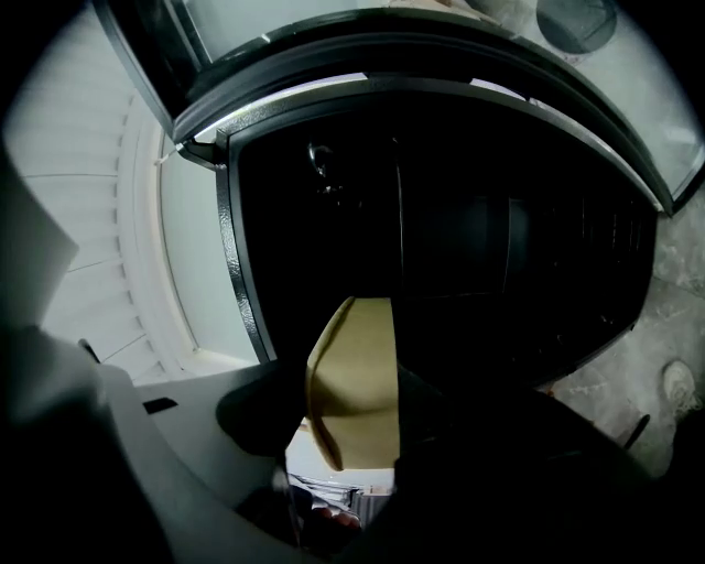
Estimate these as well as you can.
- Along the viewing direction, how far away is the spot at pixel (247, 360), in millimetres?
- 1076 millimetres
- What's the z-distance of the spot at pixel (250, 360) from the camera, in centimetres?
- 107.2 centimetres
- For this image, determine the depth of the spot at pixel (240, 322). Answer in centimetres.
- 97.6 centimetres
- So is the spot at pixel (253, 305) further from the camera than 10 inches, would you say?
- no
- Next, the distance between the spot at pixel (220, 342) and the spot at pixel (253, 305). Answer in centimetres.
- 140.2 centimetres
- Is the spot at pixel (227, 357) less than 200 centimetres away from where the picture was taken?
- yes
